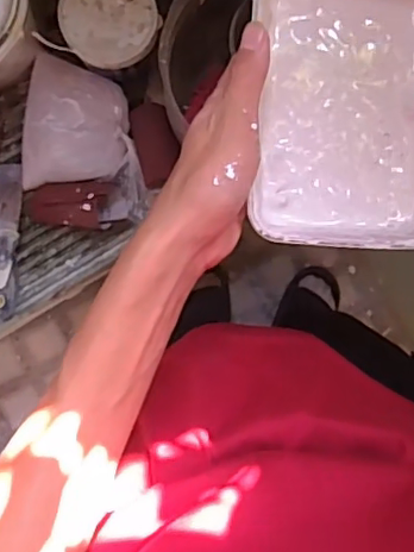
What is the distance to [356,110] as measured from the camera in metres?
0.393

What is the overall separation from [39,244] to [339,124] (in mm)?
597

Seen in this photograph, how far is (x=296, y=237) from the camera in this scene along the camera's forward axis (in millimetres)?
376

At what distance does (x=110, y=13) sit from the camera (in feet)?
2.388

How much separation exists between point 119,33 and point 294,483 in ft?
1.782

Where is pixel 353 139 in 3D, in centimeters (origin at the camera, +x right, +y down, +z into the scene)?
(9.0, -8.4, 39.5)

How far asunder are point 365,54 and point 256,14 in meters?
0.080

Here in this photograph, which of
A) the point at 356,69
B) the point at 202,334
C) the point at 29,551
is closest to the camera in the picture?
the point at 29,551

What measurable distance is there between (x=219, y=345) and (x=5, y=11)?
441mm

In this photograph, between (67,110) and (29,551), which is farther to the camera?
(67,110)

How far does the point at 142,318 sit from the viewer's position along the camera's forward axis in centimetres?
35.3

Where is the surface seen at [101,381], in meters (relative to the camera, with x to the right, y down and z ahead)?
(-0.052, 0.052, 0.349)

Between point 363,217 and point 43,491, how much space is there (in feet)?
0.750

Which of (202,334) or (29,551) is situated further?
(202,334)

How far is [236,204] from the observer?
34.5 centimetres

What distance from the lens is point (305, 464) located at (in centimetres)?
39.6

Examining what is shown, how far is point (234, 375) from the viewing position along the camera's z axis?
0.462 metres

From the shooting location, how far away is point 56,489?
345mm

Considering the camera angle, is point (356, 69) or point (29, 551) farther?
point (356, 69)

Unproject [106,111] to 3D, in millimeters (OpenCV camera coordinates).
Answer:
(-122, -202, 804)

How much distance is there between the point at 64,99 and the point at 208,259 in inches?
19.23

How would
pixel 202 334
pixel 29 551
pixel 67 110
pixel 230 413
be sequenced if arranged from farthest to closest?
pixel 67 110 > pixel 202 334 > pixel 230 413 > pixel 29 551

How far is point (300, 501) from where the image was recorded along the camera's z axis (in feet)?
1.218
